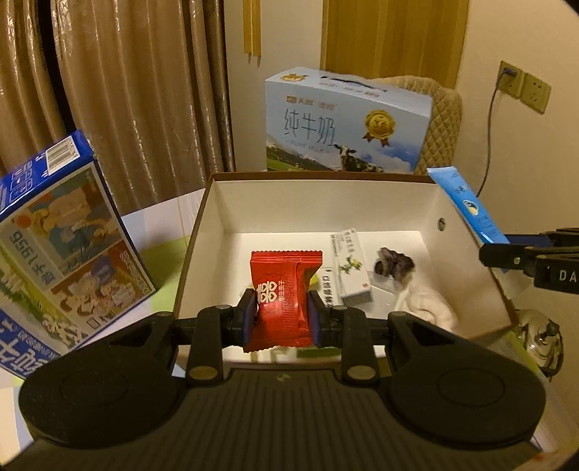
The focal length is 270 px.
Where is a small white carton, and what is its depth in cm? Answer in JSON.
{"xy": [349, 268], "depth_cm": 32.6}
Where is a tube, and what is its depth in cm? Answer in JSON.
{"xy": [467, 207], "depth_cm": 20.0}
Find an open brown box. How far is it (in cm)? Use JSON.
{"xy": [203, 217], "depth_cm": 31.2}
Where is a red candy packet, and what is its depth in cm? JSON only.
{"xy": [284, 297], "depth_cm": 14.4}
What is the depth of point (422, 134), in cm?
33.9
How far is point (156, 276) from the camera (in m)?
0.371
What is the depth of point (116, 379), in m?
0.050
